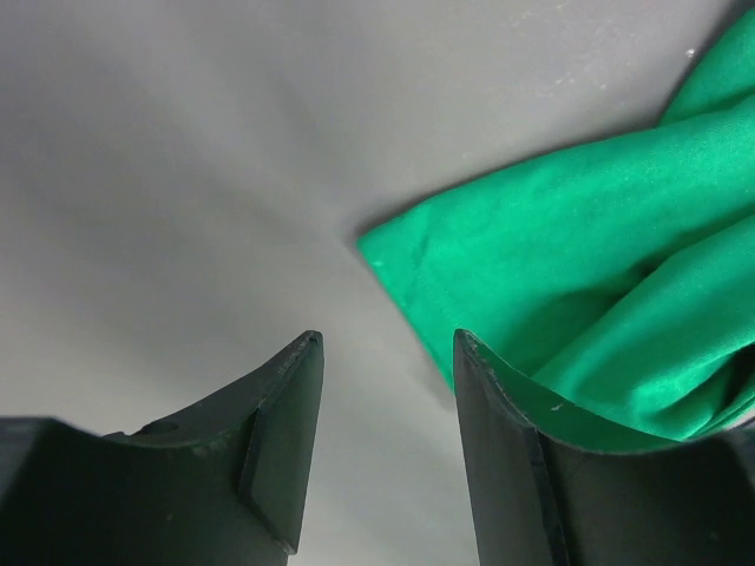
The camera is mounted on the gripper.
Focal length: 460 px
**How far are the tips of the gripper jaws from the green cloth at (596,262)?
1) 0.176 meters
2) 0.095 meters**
2)

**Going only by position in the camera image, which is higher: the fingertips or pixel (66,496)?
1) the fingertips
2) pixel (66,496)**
1)

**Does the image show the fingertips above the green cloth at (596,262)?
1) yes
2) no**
2)

